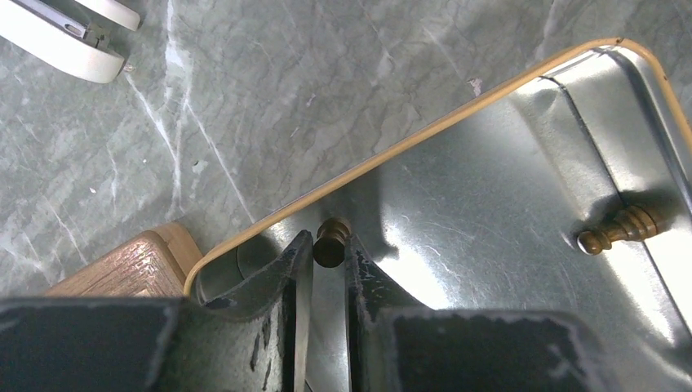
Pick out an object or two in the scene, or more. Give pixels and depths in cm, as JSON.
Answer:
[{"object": "tray", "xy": [457, 119], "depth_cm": 11.6}, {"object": "board", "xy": [122, 266], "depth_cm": 16.5}]

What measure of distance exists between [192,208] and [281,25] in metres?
0.103

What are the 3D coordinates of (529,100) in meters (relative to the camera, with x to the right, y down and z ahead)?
(0.085, -0.045, 0.162)

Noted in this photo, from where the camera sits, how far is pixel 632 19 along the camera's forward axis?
158mm

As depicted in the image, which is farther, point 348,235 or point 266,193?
point 266,193

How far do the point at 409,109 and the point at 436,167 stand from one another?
1.23 inches

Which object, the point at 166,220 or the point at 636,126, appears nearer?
the point at 636,126

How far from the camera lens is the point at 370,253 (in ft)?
0.584

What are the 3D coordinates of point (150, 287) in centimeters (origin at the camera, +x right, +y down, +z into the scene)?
(-9.2, 4.2, 16.6)

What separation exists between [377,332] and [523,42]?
17.4 centimetres

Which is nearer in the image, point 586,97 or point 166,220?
point 586,97

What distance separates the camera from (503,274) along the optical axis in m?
0.175

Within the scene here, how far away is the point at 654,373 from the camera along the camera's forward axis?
17.5 cm

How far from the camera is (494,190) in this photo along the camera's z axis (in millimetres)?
169

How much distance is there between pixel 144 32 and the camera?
175mm

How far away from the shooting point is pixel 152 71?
17.7 cm

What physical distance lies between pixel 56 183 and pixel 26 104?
0.142 ft

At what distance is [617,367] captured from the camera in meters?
0.176
